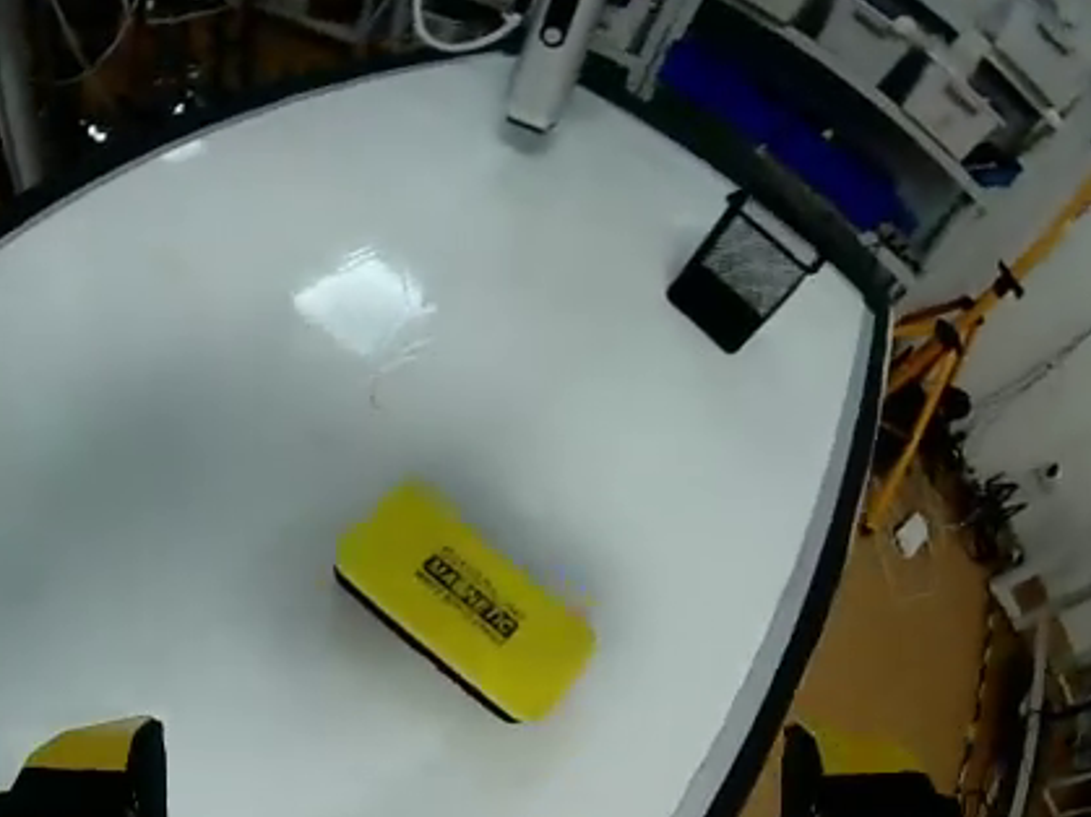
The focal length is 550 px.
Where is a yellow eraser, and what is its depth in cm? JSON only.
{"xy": [456, 599], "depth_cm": 21.7}
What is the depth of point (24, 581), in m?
0.194
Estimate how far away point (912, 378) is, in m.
1.388
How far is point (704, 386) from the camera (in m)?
0.347
